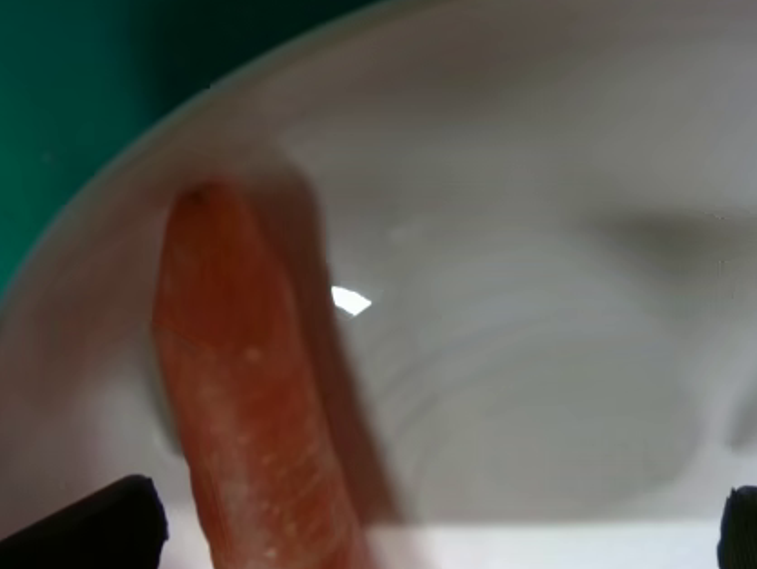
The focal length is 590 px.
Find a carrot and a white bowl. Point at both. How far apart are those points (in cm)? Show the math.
Carrot: at (274, 510), depth ≈ 8.4 cm
White bowl: at (665, 174), depth ≈ 7.5 cm
Gap across the image ≈ 7.0 cm
Depth gap = 8.4 − 7.5 = 0.9 cm
Distance = √(gap across the image² + depth gap²) = √(7.0² + 0.9²) = 7.1 cm
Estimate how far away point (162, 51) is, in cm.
6.7
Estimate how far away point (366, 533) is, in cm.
11.7
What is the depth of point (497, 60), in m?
0.07
